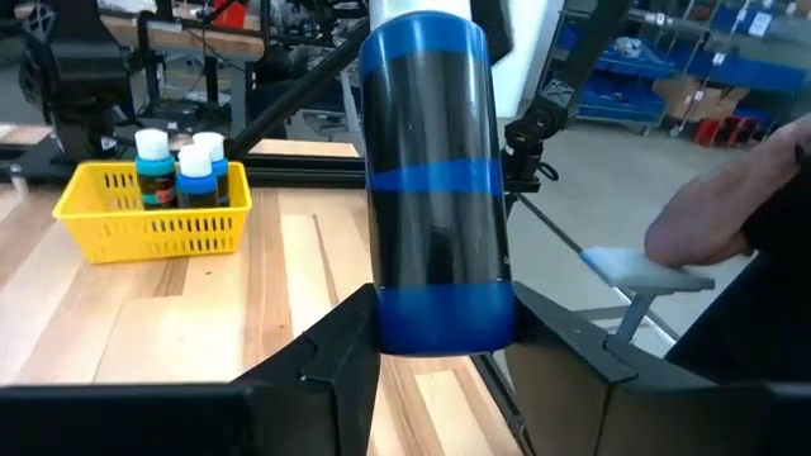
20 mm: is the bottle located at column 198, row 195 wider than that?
Yes.

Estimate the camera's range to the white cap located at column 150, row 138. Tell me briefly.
The camera is 382 mm from the white cap located at column 150, row 138.

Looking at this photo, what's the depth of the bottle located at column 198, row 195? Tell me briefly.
I'd estimate 381 mm.

